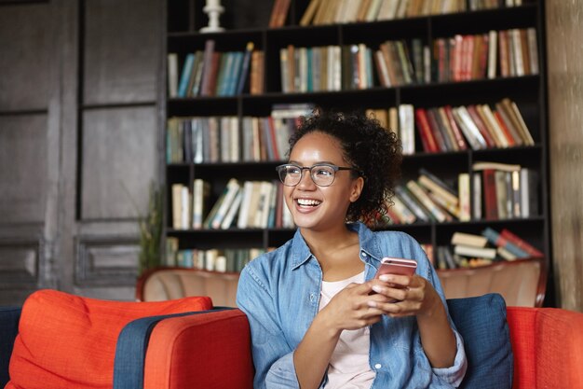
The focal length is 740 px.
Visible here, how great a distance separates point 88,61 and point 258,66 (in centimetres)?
120

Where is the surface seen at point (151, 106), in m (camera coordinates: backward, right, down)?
(-4.61, -0.87, -0.55)

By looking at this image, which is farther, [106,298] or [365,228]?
[106,298]

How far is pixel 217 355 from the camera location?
1.60 metres

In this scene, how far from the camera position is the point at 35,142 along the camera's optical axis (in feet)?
15.4

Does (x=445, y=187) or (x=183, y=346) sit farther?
(x=445, y=187)

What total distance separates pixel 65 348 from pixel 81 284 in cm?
269

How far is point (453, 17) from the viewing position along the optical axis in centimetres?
392

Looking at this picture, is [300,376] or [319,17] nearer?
[300,376]

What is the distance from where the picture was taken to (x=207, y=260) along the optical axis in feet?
13.6

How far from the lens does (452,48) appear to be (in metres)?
3.94

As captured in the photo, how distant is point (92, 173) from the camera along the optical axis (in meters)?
4.63

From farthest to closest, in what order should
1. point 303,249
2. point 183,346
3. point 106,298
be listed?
1. point 106,298
2. point 303,249
3. point 183,346

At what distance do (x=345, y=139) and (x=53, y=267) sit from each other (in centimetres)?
316

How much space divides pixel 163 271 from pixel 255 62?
1.51 m

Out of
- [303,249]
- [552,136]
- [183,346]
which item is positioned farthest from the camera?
[552,136]

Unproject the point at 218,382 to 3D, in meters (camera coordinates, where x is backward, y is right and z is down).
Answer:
(-1.59, -0.16, 0.41)

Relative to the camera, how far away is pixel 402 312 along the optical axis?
154 centimetres

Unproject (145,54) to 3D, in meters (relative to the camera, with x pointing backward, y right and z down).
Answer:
(-4.62, -0.91, -0.87)

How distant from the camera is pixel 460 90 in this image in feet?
13.4

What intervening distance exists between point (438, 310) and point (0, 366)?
4.05ft

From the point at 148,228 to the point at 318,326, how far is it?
2.99 m

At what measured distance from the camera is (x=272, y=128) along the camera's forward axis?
4109mm
